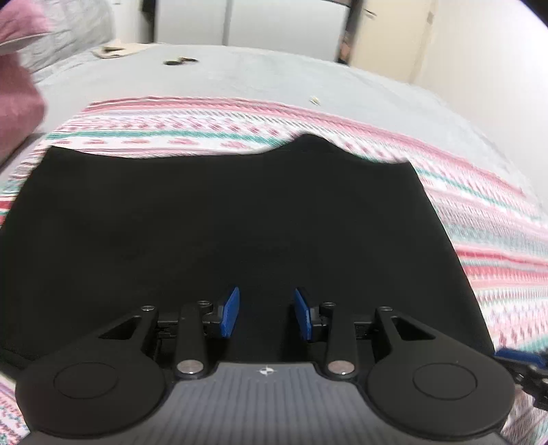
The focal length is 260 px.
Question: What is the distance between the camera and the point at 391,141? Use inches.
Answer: around 15.2 inches

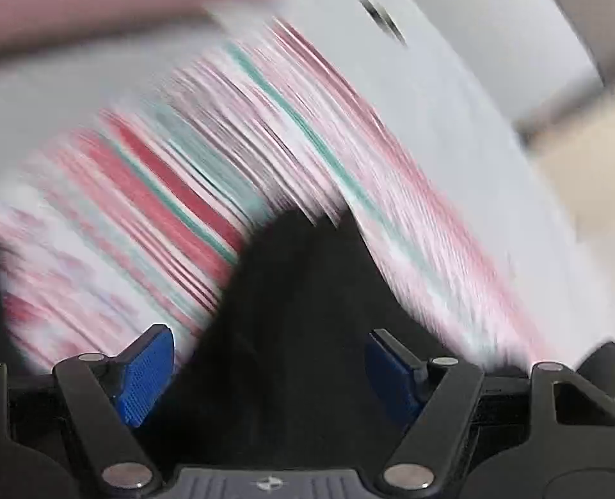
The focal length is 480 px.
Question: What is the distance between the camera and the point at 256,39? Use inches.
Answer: around 15.1 inches

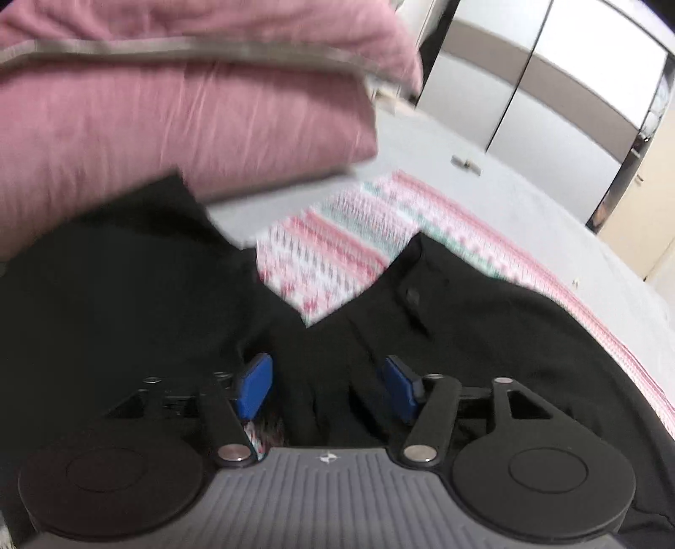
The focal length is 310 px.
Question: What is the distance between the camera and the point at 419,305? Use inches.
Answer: around 12.1 inches

